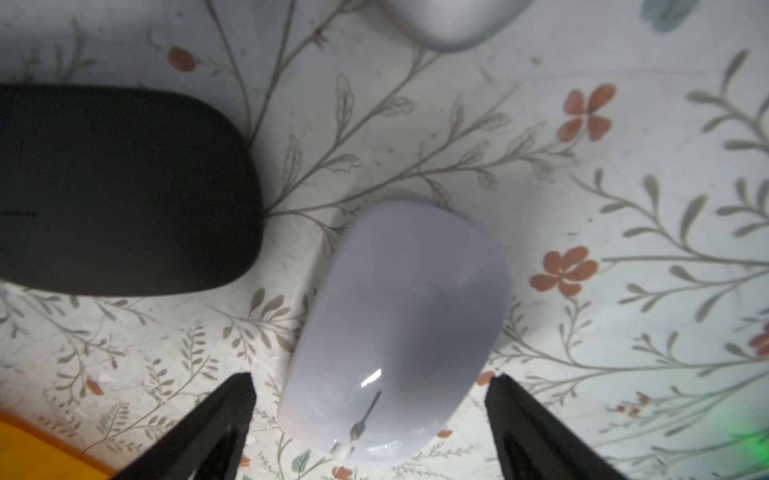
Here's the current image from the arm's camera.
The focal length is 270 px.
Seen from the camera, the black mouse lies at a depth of 79mm.
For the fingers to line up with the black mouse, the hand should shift 71mm left.
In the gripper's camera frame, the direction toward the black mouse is up.
